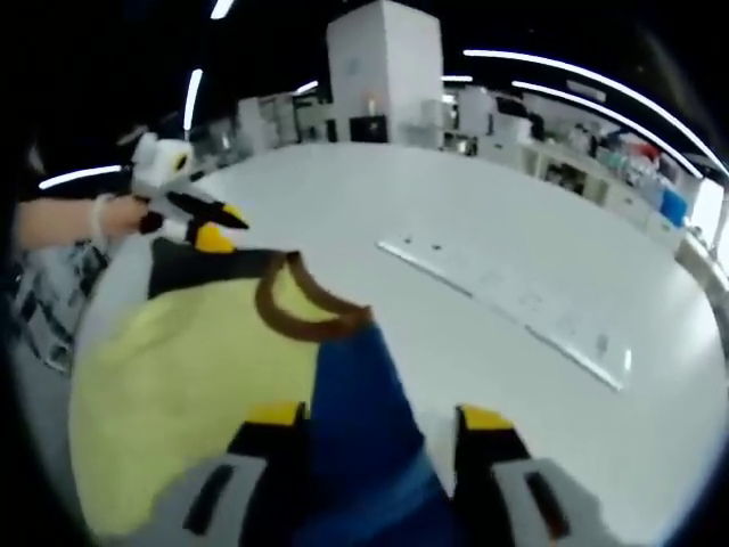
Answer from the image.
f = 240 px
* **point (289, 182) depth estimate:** 53 centimeters
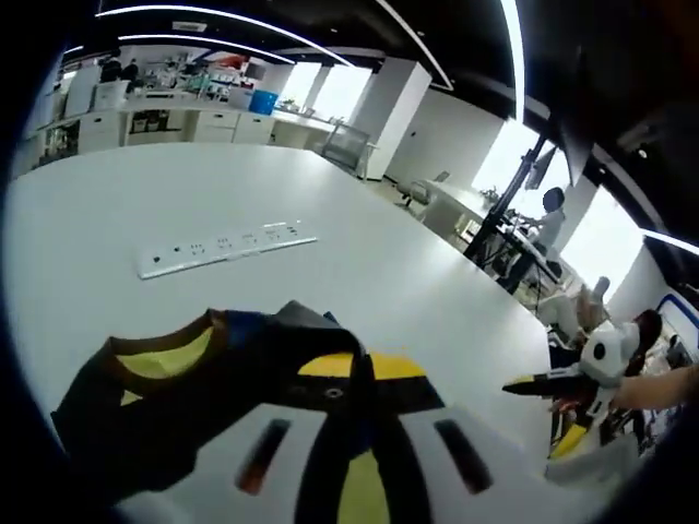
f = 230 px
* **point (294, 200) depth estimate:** 49 centimeters
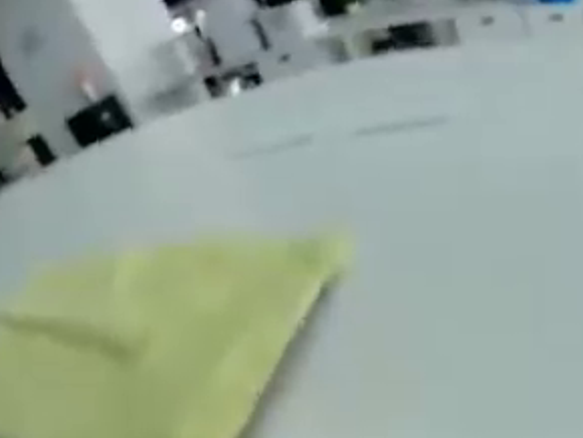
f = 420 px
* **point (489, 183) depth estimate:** 33 centimeters
